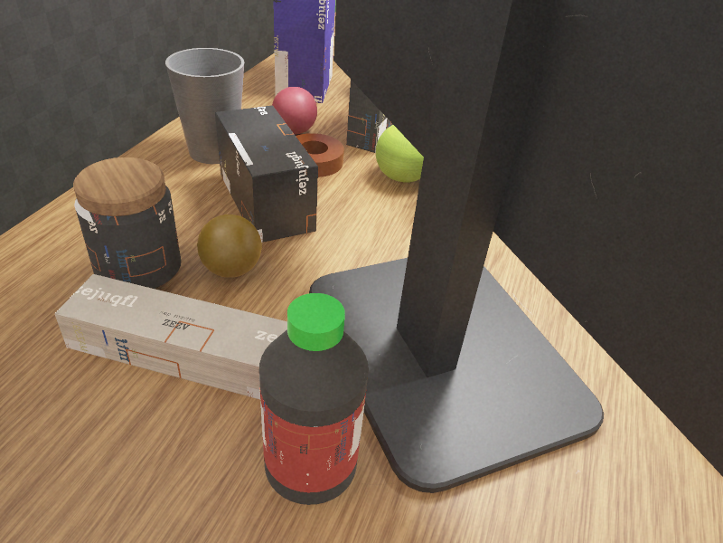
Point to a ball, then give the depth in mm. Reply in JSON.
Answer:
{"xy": [296, 109], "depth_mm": 706}

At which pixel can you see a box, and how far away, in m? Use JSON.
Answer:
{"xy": [267, 172], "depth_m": 0.529}

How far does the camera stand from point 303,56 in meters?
0.781

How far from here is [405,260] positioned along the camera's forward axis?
1.814ft

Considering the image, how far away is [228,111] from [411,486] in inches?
16.48

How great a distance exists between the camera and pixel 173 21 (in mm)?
917

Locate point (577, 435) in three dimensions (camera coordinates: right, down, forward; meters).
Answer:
(0.152, 0.116, 0.418)

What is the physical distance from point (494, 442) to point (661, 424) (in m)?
0.137

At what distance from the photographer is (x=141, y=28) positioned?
0.856m

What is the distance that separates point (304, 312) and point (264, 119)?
0.357 meters

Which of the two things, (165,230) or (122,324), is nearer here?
(122,324)

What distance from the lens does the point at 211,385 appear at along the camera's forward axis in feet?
1.432

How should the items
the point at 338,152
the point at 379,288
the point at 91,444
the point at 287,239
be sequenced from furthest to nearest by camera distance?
1. the point at 338,152
2. the point at 287,239
3. the point at 379,288
4. the point at 91,444

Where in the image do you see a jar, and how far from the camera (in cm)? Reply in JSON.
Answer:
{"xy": [127, 221], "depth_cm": 45.6}

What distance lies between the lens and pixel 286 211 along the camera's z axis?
561 millimetres

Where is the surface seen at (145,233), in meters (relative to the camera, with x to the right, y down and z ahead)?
(-0.171, -0.030, 0.469)

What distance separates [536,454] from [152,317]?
0.291 metres

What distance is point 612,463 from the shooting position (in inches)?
16.26

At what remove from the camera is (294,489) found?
36.3cm

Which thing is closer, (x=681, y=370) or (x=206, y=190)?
(x=681, y=370)
